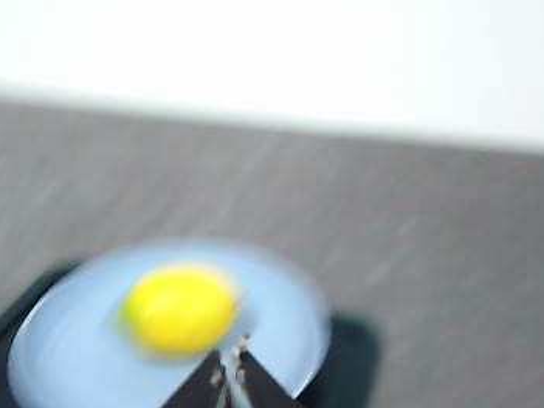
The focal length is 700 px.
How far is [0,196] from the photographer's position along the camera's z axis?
0.667 metres

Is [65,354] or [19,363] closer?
[19,363]

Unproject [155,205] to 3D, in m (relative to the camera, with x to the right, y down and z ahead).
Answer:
(-0.110, 0.001, 0.658)

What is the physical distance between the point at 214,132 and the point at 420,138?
0.232m

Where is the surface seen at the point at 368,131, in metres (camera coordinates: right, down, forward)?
(0.108, -0.082, 0.804)

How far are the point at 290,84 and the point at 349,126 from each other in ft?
0.269

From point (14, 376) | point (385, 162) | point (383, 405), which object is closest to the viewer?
point (14, 376)

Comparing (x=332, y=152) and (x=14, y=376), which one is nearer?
(x=14, y=376)

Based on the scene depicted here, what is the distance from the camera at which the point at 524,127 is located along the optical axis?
76.1 cm

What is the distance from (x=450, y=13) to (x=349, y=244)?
0.279 metres

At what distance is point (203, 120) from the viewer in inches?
32.93

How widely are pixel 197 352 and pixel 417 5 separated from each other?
454 mm

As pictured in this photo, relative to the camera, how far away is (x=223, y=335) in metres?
0.450

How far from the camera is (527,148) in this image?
0.770 meters

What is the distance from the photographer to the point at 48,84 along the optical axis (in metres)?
0.871

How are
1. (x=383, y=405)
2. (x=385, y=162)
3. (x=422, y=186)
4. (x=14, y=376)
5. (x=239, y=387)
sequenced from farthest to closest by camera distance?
1. (x=385, y=162)
2. (x=422, y=186)
3. (x=383, y=405)
4. (x=14, y=376)
5. (x=239, y=387)

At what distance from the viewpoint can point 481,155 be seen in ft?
2.490

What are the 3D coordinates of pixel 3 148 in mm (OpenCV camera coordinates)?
(-297, -62, 763)

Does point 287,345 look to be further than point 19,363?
Yes

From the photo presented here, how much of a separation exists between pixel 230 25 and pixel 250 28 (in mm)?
23

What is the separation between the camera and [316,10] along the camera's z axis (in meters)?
0.755

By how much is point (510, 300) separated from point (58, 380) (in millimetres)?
334

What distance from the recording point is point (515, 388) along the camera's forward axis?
1.488 ft
